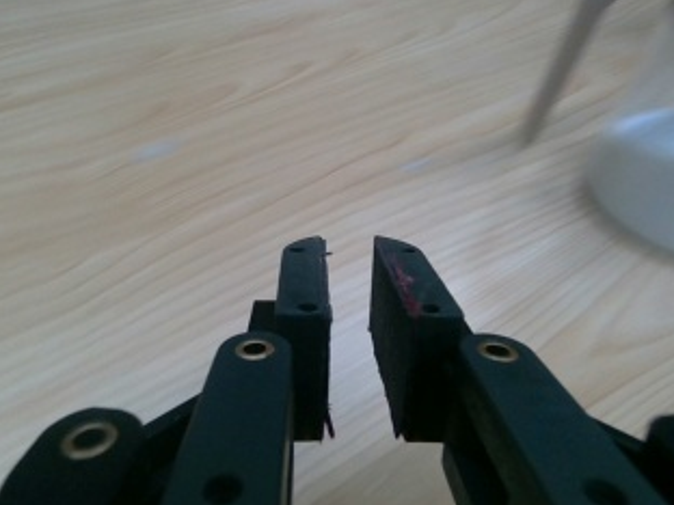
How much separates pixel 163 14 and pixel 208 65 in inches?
3.60

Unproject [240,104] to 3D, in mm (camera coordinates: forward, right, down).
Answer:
(255, -53, -82)

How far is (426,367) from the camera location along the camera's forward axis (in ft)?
0.257

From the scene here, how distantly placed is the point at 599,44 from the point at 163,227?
30.3 centimetres

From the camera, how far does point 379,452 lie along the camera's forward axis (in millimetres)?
135

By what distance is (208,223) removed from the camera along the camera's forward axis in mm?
193

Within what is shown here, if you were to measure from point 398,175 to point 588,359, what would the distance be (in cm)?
10.7

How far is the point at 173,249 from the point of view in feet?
0.599

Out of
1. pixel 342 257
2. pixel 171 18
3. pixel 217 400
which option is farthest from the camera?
pixel 171 18

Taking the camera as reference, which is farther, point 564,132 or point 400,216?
point 564,132

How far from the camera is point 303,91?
266 mm

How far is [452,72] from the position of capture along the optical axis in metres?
0.286

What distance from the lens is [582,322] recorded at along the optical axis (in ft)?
0.554

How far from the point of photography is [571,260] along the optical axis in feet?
0.617

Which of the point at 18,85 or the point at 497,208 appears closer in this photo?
the point at 497,208

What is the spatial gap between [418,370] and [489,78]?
0.817 ft

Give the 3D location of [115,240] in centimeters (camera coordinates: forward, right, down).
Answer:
(18.4, -9.0, -0.5)

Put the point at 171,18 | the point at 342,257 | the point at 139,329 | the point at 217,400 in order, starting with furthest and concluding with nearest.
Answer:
the point at 171,18 → the point at 342,257 → the point at 139,329 → the point at 217,400

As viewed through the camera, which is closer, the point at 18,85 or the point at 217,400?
the point at 217,400

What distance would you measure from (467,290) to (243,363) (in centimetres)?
12.5

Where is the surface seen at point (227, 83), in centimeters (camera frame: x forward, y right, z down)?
(26.9, -6.4, -9.9)

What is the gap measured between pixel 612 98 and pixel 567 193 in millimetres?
97

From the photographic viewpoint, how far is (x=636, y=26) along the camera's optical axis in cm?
33.7
